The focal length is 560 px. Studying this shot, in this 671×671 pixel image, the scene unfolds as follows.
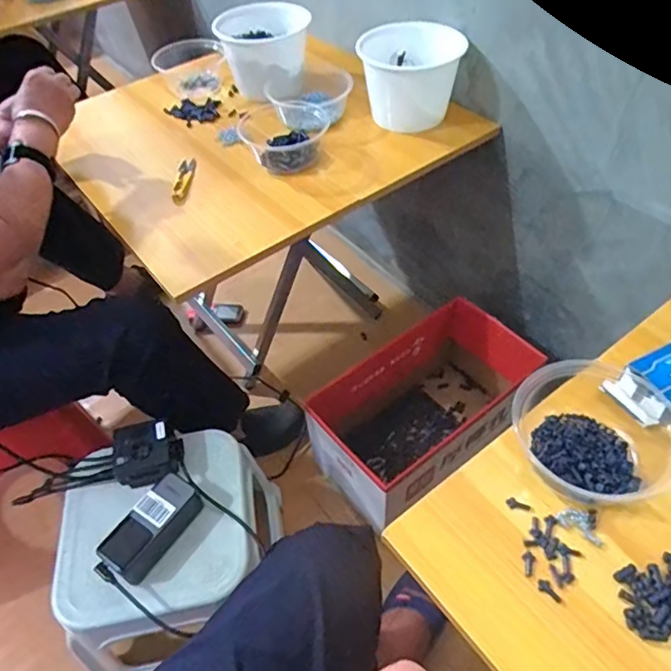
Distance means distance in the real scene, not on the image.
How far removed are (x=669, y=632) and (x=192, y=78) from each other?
3.705 feet

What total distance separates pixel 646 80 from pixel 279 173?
51.4 centimetres

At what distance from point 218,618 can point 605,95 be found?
77.2 centimetres

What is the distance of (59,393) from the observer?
0.815 metres

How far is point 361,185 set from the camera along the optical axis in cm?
84.5

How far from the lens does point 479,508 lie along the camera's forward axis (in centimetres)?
49.1

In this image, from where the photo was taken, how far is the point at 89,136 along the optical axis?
0.923 metres

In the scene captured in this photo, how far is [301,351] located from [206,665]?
90.0 centimetres

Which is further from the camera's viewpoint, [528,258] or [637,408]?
[528,258]

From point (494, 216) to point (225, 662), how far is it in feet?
2.899

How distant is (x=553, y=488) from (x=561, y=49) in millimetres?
615

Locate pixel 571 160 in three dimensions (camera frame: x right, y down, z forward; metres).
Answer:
(0.356, -0.264, 0.842)

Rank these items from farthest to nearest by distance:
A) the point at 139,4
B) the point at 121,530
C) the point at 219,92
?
the point at 139,4 → the point at 219,92 → the point at 121,530

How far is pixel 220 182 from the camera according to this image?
85.7 centimetres

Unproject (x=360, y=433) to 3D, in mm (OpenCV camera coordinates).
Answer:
(50, 192, 1100)

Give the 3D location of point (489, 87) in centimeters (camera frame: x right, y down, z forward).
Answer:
(24.8, -40.0, 90.1)

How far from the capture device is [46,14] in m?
1.532

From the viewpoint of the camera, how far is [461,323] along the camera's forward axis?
1.072 m

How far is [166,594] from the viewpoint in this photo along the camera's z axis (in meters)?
0.707

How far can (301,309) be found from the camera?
143.5cm

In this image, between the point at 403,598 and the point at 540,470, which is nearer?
the point at 540,470

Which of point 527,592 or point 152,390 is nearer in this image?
point 527,592

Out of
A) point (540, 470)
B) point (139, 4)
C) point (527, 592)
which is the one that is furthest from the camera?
point (139, 4)
